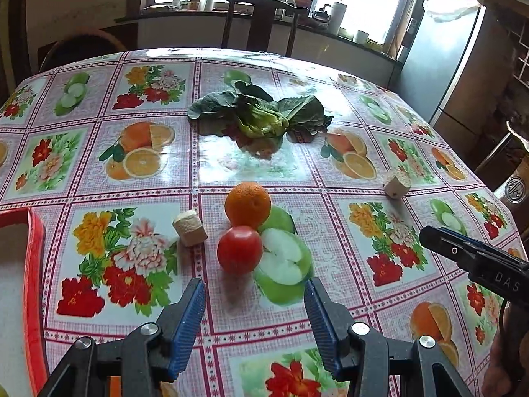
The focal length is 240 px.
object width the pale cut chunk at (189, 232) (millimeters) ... 18
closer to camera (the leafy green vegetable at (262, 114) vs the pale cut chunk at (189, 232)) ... pale cut chunk
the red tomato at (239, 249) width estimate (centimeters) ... 3.0
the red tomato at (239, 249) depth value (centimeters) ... 14.8
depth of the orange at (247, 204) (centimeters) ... 16.9
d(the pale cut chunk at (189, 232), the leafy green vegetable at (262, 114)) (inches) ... 6.2
